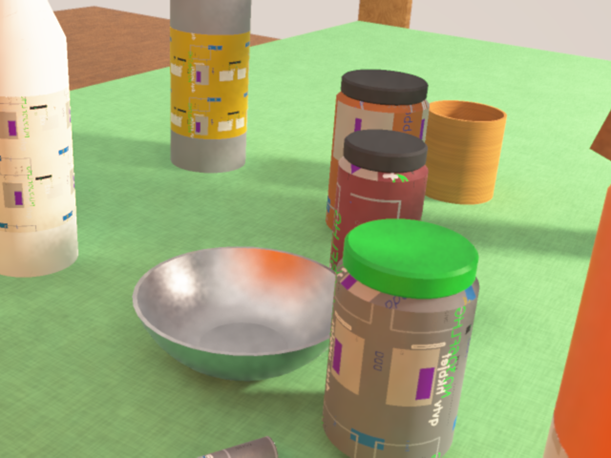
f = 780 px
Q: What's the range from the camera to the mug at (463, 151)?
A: About 82.5 centimetres.
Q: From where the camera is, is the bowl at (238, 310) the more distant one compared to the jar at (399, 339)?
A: yes
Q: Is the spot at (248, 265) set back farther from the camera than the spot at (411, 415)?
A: yes
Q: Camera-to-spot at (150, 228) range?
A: Approximately 73.9 centimetres.
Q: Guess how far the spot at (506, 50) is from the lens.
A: Estimated at 171.9 centimetres.
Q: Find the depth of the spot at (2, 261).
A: It's roughly 63.3 centimetres from the lens.
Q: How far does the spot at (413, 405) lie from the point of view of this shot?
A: Depth: 43.0 centimetres.
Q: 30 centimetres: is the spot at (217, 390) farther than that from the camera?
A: yes
